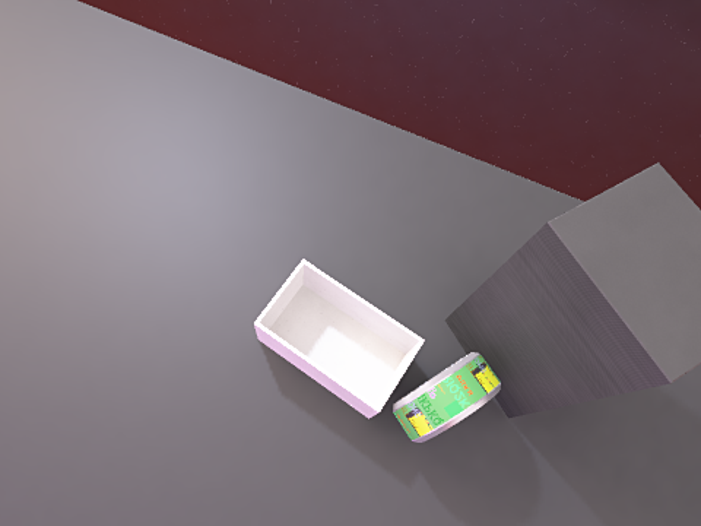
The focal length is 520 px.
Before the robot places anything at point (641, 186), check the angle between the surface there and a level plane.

~0°

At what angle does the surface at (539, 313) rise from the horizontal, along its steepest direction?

~90°

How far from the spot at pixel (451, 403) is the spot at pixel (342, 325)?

~13.3 centimeters

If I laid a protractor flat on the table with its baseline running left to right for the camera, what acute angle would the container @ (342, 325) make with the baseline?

~34°

